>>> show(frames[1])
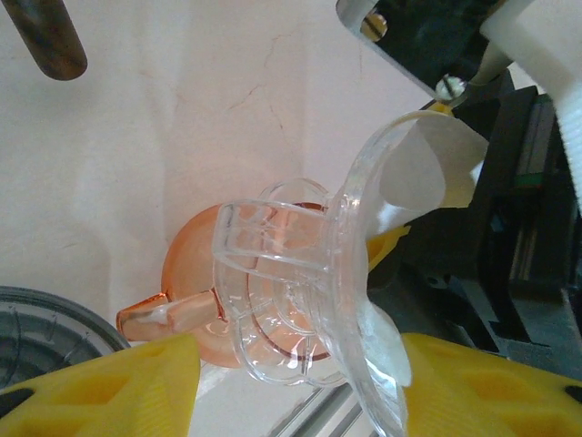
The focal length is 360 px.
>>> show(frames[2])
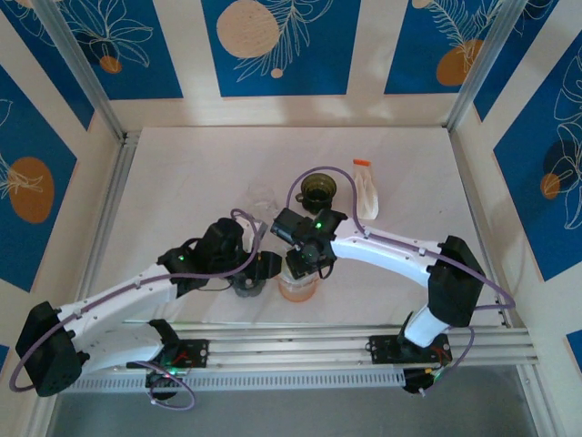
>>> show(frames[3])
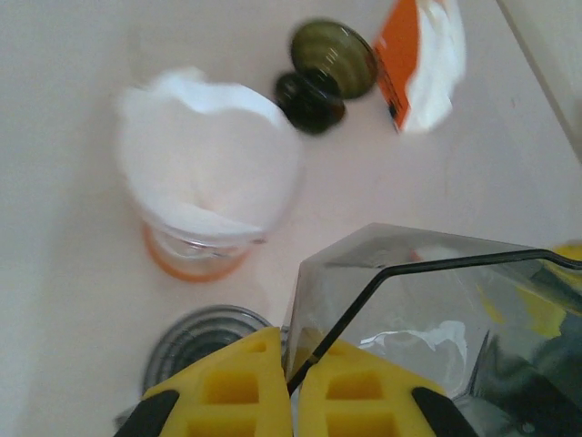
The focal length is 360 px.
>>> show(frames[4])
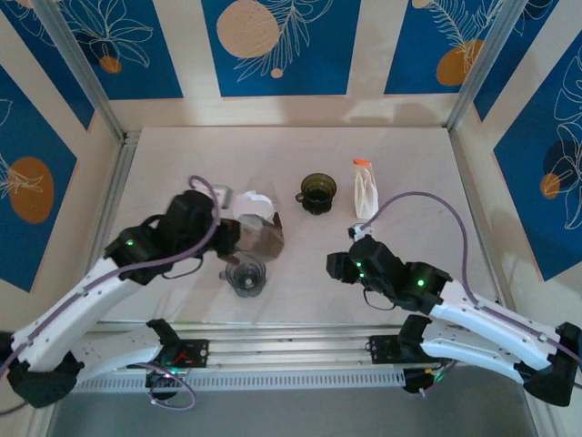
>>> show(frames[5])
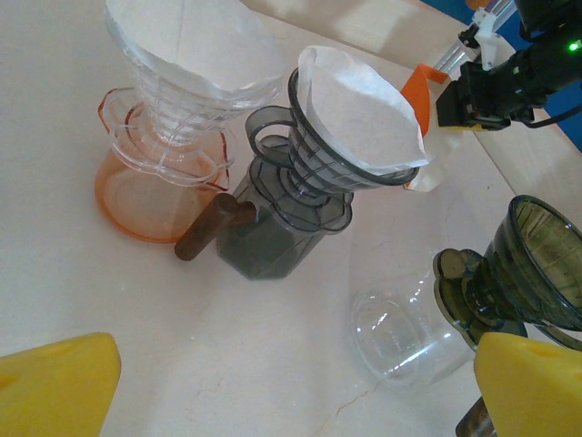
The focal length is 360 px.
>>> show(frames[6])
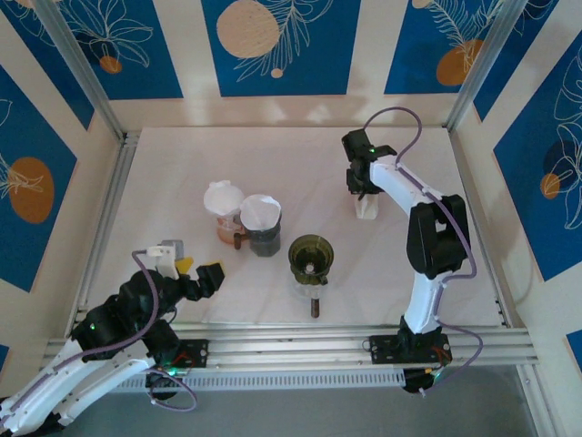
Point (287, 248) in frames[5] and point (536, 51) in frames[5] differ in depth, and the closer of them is point (287, 248) in frames[5].
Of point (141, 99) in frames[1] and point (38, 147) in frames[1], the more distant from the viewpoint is point (141, 99) in frames[1].
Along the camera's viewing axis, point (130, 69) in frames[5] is 0.192 meters out.
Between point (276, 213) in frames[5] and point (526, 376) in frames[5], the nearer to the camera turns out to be point (526, 376) in frames[5].
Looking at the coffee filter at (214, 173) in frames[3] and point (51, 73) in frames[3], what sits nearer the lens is the coffee filter at (214, 173) in frames[3].
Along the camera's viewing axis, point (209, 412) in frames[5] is 0.255 meters out.
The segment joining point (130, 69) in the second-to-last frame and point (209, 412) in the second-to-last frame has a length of 0.231 meters.
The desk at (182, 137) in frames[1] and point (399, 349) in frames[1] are 0.202 meters apart.
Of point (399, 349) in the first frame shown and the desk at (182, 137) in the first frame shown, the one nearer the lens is point (399, 349) in the first frame shown.
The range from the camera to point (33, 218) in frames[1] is 0.186 meters.
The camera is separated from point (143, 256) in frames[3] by 0.336 meters.
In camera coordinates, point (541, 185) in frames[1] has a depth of 0.087 meters.
